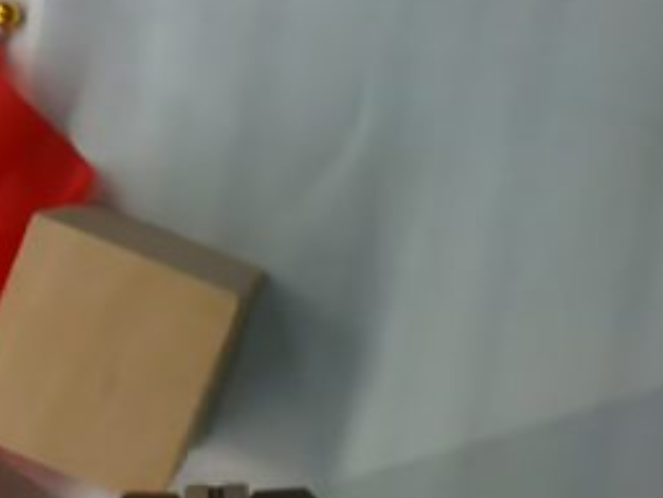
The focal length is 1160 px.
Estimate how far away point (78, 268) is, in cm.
29.4
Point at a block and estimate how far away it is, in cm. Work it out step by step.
Position in the image: (122, 309)
Edge pixels: (0, 305), (212, 392)
Apparent size = sqrt((212 - 0)**2 + (392 - 305)**2) = 229 px
True size ~ 5.8 cm
Depth = focal length * true size / apparent size = 1160 * 5.8 / 229 = 29.4 cm
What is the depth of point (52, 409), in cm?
29.6
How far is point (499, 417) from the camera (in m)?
0.344
